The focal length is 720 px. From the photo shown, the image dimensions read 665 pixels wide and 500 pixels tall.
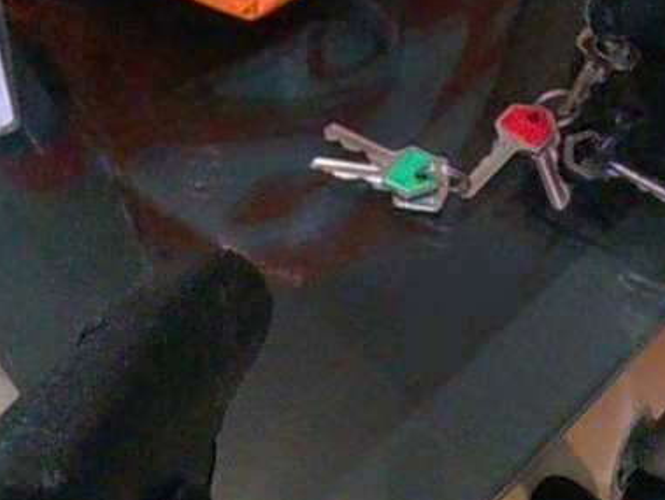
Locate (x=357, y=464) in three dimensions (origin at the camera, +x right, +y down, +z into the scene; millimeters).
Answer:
(8, 66, 218)

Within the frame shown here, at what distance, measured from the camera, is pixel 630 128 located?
263 mm

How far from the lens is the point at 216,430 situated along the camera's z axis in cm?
9.1

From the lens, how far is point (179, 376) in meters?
0.079

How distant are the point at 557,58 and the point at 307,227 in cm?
12.6

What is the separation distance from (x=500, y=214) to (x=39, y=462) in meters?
0.210

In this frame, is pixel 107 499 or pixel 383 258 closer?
pixel 107 499

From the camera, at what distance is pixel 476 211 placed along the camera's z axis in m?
0.253

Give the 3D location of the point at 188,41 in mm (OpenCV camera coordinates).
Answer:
(-59, -86, 298)

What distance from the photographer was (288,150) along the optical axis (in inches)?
10.65

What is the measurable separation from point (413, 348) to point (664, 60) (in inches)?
6.40

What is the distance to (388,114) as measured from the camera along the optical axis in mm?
275

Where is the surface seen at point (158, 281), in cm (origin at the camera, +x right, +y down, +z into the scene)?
(-2.0, 0.4, 8.7)

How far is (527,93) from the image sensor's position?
0.275 meters

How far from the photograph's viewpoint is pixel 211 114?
0.280m

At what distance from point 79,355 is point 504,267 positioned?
18.9 centimetres

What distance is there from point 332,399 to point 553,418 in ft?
0.232

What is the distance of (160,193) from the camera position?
0.870ft

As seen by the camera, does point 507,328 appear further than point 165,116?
No

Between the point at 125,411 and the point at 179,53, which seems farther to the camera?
the point at 179,53

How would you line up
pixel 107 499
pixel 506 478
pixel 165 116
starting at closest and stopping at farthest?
pixel 107 499 < pixel 506 478 < pixel 165 116

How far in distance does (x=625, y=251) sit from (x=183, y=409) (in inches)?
8.02

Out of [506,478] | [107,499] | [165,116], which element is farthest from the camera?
[165,116]
